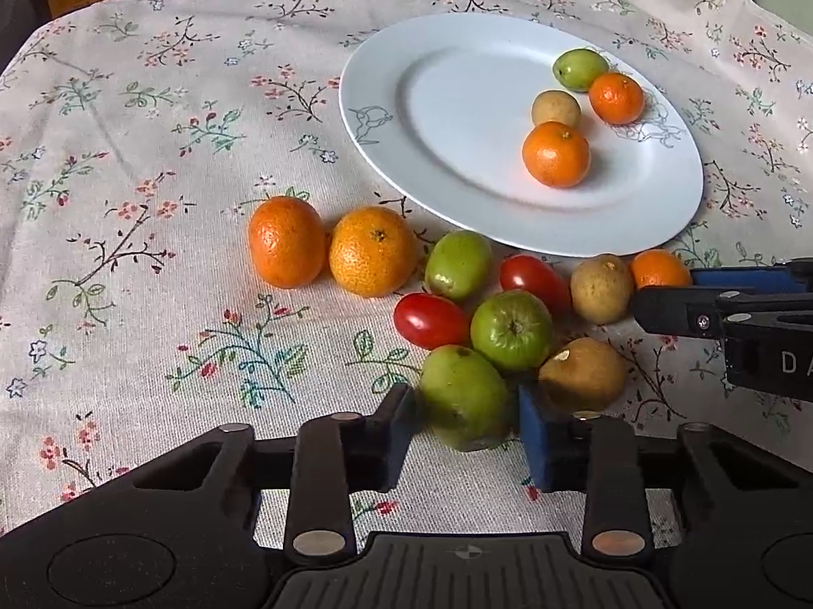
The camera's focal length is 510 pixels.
If you swept your gaze across the photo from one side edge to the other, which edge, right or left, should you start from to reach the flowered cloth at column 98, row 316 as late as possible? Answer in JSON. Answer: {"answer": "right"}
Trimming the image from the top edge downward, which of the green fruit at column 463, row 399 or the tan round fruit at column 600, row 282 stays visible longer? Answer in JSON. Answer: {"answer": "the green fruit"}
